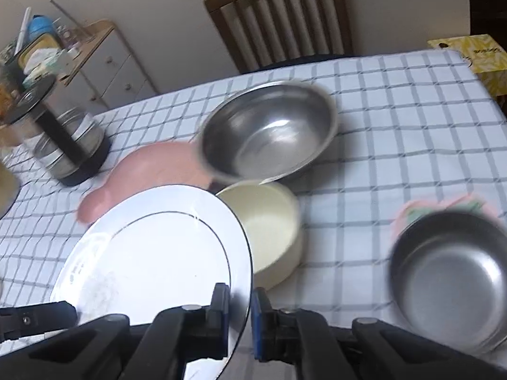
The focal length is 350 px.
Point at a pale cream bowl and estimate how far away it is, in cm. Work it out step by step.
Pixel: (270, 230)
Edge pixels: (250, 181), (290, 275)
Apparent size = √((290 − 250)² + (275 − 181)²) = 102 px
Physical size ≈ 10.6 cm
Distance = focal length × physical size ÷ apparent size = 350 × 10.6 ÷ 102 = 36.4 cm
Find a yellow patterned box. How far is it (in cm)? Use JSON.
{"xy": [479, 61], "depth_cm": 86.9}
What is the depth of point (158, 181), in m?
0.51
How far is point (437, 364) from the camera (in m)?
0.06
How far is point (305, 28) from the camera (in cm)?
107.7
